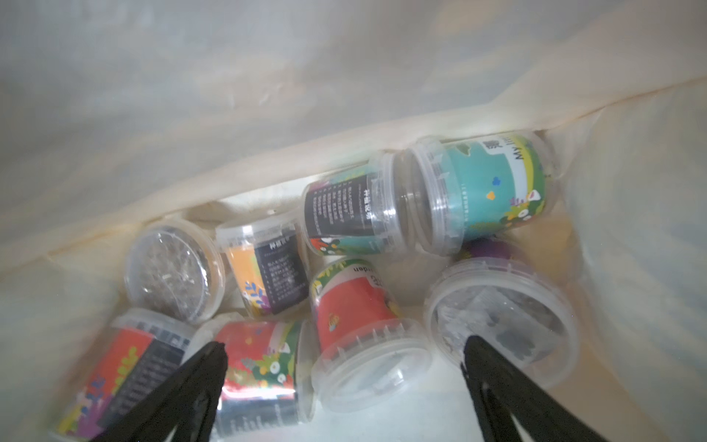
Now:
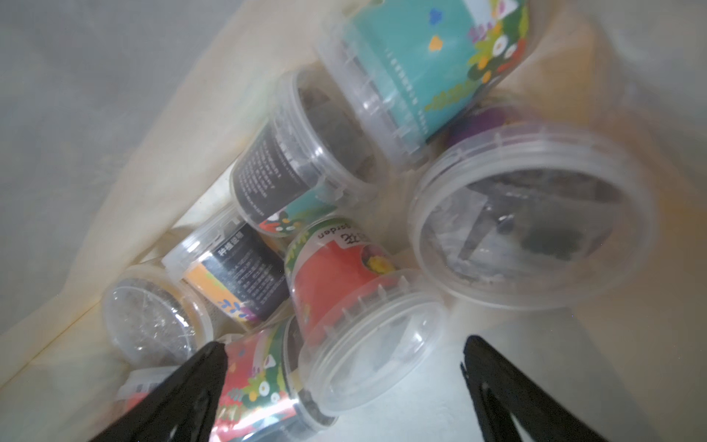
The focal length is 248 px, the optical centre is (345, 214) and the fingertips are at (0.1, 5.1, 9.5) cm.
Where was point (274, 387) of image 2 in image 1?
[284, 370]
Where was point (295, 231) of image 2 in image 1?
[332, 255]
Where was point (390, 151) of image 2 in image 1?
[438, 241]
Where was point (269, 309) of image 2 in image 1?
[281, 306]
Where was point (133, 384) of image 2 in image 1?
[132, 319]
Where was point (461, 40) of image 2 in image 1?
[505, 201]
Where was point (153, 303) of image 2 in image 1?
[188, 258]
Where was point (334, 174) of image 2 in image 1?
[395, 236]
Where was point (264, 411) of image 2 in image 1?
[268, 390]
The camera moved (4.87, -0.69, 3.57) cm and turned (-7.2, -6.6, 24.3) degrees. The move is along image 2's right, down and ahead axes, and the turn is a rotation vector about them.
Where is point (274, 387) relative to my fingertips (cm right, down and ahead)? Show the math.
Match in image 1: (284, 370)
Lens distortion: small
With the camera's turn undone = (284, 370) rotated by (7.2, 6.6, -24.3) degrees = (374, 334)
Shift in x = 374 - 274 = 100 px
Pixels from centre = 374 - 345 = 29 px
Depth = (focal length × move right - pixels from centre × move ahead) / shift = (248 × 4.87 - 29 × 3.57) / 100 = (1207.76 - 103.53) / 100 = 1104.23 / 100 = 11.0 cm
Right of the camera ≈ -3.2 cm
Down from the camera ≈ 7.1 cm
Offset = (right, down, depth) - fingertips = (-3.2, 7.1, 11.0) - (0.1, 5.1, 9.5) = (-3.3, 2.0, 1.5) cm
If I closed now, would that point be between the fingertips? no
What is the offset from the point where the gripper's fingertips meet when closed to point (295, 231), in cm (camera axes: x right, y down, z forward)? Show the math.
Match in image 1: (332, 255)
Lens distortion: small
With the camera's turn undone = (332, 255) rotated by (7.2, 6.6, -24.3) degrees = (371, 220)
Shift in x = 371 - 295 = 76 px
Pixels from centre = 371 - 345 = 26 px
Depth = (focal length × move right - pixels from centre × move ahead) / shift = (248 × 4.87 - 26 × 3.57) / 76 = (1207.76 - 92.82) / 76 = 1114.94 / 76 = 14.7 cm
Right of the camera = (x - centre x) × depth / focal length = (295 - 345) × 14.7 / 248 = -3.0 cm
Down from the camera = (y - centre y) × depth / focal length = (231 - 214) × 14.7 / 248 = 1.0 cm
Offset = (right, down, depth) - fingertips = (-3.0, 1.0, 14.7) - (0.1, 5.1, 9.5) = (-3.1, -4.1, 5.2) cm
If I closed now, would that point be between the fingertips? no
